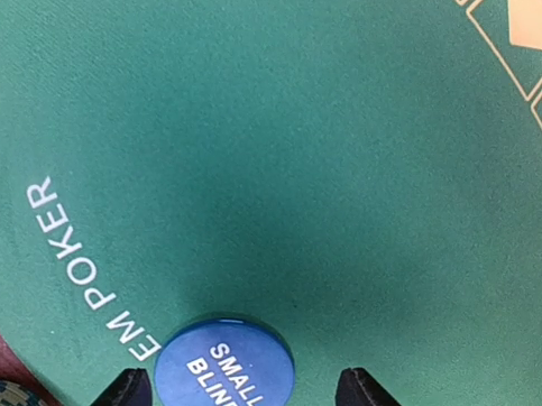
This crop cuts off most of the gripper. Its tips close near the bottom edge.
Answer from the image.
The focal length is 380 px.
whats the distance to the blue disc near (226, 370) from the gripper fingers
Round it. About 1 inch
